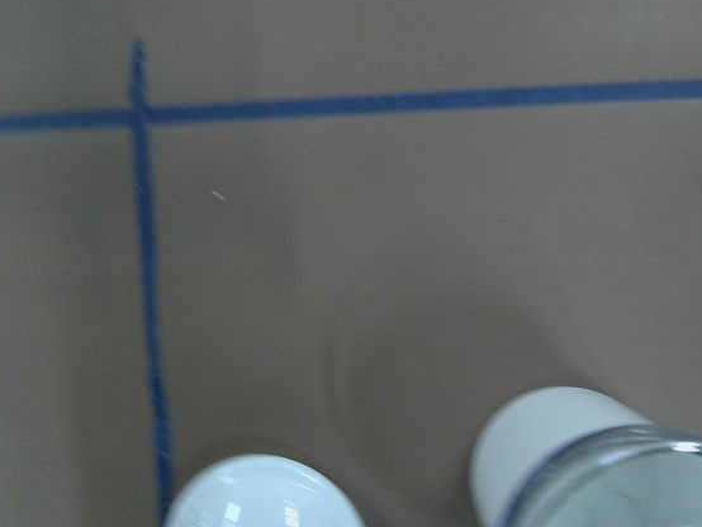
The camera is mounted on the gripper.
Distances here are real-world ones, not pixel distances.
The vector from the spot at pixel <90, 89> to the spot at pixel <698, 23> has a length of 32cm.
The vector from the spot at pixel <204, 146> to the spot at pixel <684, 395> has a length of 29cm.
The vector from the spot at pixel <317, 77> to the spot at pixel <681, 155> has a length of 19cm.
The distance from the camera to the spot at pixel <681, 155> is 30cm.
